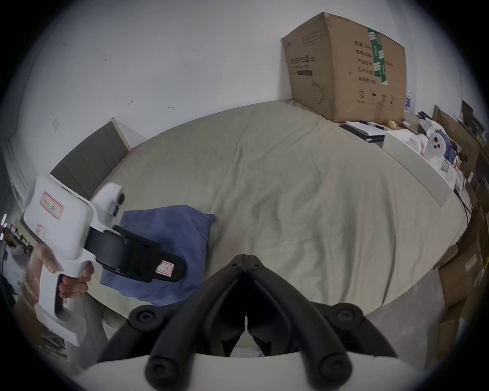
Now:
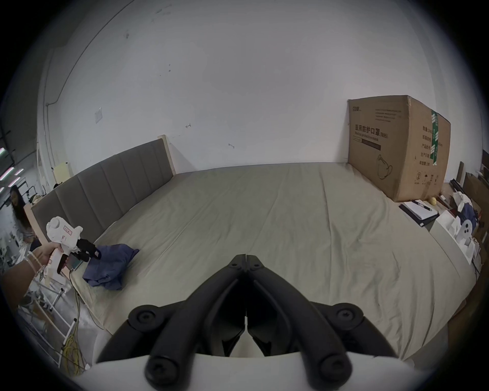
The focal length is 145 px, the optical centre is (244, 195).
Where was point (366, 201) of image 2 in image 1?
[293, 123]
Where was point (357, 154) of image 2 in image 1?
[297, 88]
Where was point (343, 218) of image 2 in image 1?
[257, 139]
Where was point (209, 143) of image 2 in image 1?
[152, 112]
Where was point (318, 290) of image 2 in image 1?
[204, 203]
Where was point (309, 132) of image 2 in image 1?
[243, 76]
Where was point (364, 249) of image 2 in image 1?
[271, 161]
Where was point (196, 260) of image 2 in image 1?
[126, 203]
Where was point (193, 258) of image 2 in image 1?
[125, 203]
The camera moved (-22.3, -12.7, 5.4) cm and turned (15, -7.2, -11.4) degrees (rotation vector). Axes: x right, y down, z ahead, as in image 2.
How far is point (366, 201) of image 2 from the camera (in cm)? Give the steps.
Same point in image 1: (293, 123)
Lens distortion: too large to triangulate
Depth by eye ≈ 48.5 cm
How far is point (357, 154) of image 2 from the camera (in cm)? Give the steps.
Same point in image 1: (297, 88)
Lens distortion: too large to triangulate
Depth by eye ≈ 79.5 cm
